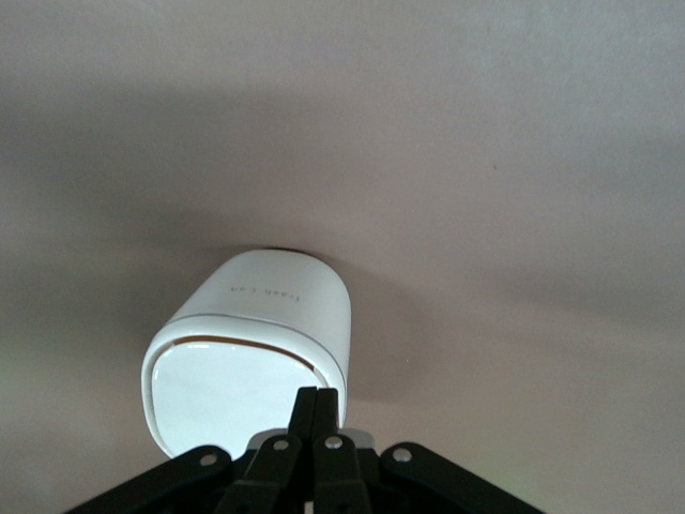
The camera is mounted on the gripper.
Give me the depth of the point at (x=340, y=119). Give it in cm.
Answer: 30.9
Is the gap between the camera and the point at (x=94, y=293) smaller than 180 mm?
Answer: no
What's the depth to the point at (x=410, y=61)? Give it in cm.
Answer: 29.0
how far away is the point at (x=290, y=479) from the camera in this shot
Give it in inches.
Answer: 4.0
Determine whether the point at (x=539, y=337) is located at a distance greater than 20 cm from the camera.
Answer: yes
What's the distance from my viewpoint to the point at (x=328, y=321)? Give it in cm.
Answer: 27.9
